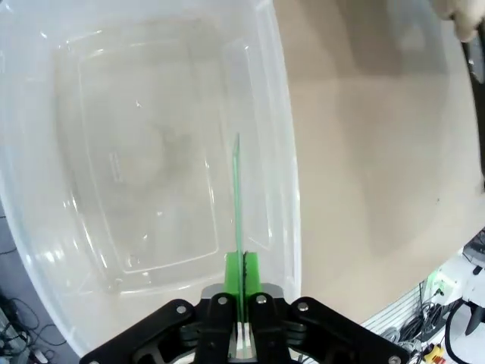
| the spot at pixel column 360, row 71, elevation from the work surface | 0 inches. |
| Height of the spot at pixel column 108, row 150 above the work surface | 0 inches. |
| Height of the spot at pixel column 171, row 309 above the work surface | 7 inches. |
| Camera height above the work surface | 11 inches. |
